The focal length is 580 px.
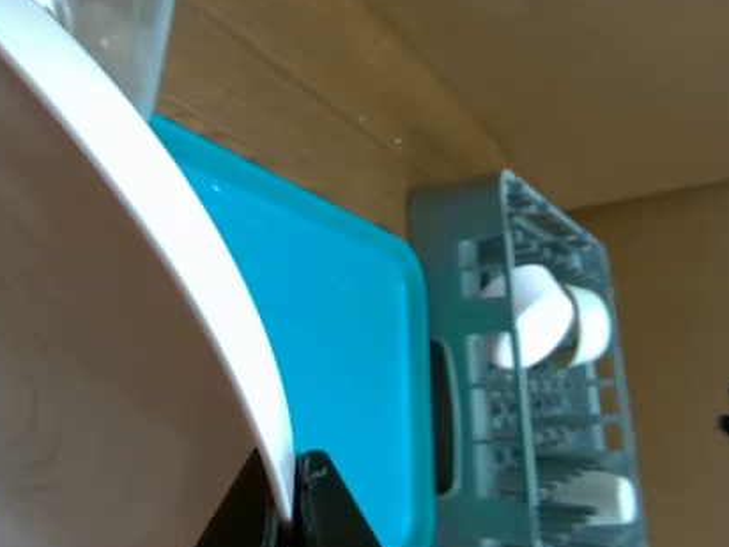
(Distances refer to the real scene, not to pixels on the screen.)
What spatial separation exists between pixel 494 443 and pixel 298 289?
25.5 cm

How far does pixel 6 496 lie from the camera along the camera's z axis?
0.389 ft

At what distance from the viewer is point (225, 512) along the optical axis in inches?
2.68

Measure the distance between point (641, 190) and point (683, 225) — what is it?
10.1 cm

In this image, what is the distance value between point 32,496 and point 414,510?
18.96 inches

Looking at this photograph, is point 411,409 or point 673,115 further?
point 673,115

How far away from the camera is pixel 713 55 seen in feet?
2.49

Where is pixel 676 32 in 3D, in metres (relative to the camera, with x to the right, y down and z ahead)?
(0.360, -0.280, 0.714)

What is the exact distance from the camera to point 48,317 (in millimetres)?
92

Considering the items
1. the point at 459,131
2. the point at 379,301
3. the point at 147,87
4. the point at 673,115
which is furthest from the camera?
the point at 673,115

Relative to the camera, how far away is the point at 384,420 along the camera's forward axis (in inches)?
20.84

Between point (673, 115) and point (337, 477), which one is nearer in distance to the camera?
point (337, 477)

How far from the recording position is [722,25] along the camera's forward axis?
2.316 feet

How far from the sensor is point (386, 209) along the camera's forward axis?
0.59 metres

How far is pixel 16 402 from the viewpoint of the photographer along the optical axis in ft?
0.35

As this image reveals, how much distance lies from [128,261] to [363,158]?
0.51 metres

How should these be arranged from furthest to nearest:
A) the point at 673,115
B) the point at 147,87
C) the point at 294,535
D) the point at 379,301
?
the point at 673,115 → the point at 379,301 → the point at 147,87 → the point at 294,535

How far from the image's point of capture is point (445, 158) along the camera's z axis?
0.74 meters

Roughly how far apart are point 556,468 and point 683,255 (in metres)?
0.54

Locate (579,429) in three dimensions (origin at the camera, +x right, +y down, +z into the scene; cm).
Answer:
(29.2, 21.4, 83.3)

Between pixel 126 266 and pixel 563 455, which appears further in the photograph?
pixel 563 455

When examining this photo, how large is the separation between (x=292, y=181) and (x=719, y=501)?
3.163 ft

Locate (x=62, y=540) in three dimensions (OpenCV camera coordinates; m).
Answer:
(-0.067, 0.060, 0.120)
